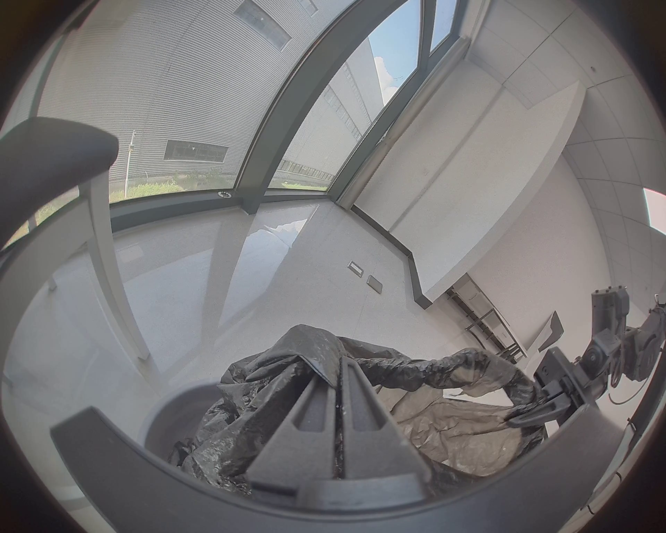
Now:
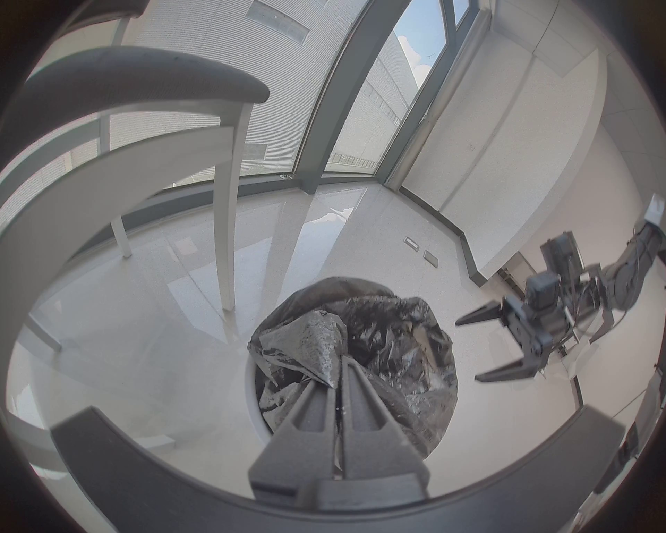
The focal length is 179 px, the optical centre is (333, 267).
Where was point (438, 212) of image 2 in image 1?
[388, 232]
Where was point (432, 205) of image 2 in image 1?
[383, 225]
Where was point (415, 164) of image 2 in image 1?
[369, 184]
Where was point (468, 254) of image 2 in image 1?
[415, 275]
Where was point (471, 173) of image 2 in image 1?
[423, 196]
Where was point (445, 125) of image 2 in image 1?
[402, 148]
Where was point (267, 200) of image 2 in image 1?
[201, 220]
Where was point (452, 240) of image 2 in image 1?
[400, 260]
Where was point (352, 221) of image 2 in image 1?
[293, 245]
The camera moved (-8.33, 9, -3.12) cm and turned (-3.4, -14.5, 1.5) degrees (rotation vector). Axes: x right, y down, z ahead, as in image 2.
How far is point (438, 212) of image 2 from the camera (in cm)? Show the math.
In image 1: (388, 232)
Lens distortion: too large to triangulate
Estimated depth: about 212.9 cm
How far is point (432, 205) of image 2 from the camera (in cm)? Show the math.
In image 1: (383, 225)
Lens distortion: too large to triangulate
Estimated depth: about 214.1 cm
